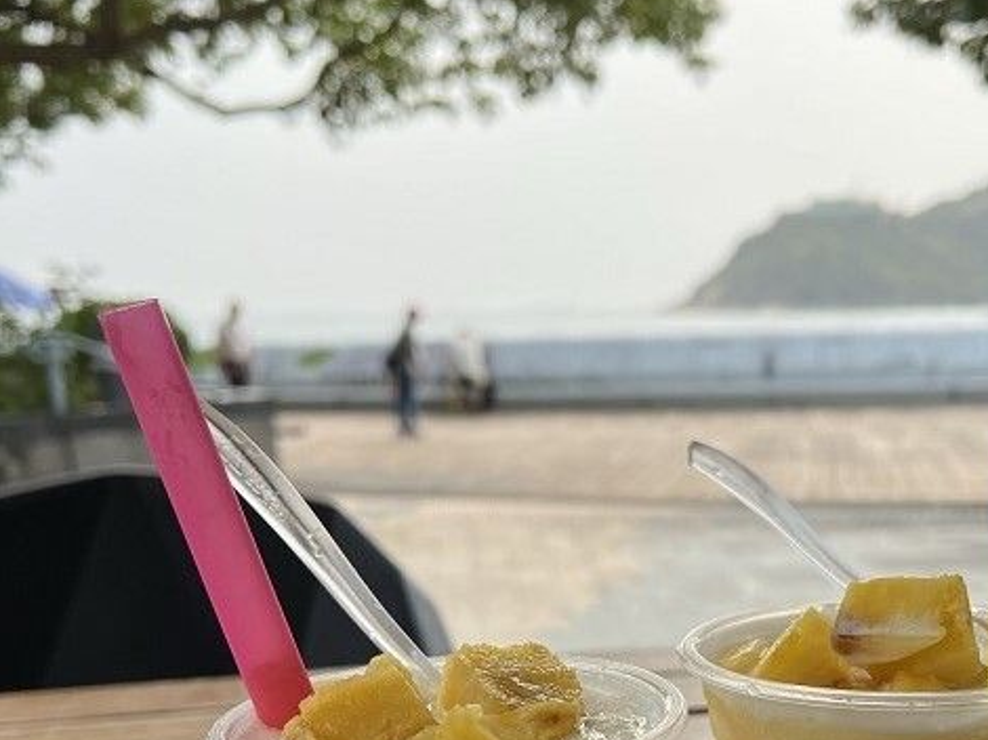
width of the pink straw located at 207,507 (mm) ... 13
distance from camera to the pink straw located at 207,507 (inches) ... 16
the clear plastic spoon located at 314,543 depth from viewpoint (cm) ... 43
